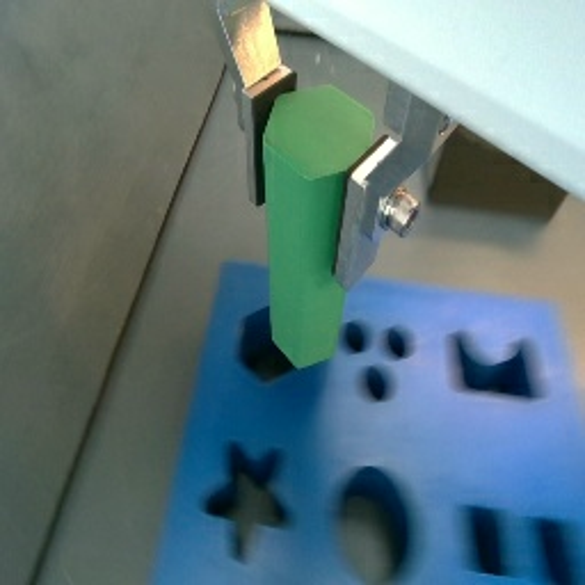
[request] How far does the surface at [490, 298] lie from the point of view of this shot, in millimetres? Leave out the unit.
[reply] 242
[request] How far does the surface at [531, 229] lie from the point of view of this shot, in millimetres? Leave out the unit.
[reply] 338
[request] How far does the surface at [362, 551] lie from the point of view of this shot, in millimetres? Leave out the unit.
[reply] 211
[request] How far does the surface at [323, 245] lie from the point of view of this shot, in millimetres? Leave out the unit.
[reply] 137
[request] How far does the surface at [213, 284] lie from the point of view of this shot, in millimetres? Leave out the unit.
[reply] 309
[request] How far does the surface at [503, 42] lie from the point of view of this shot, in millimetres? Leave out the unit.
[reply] 64
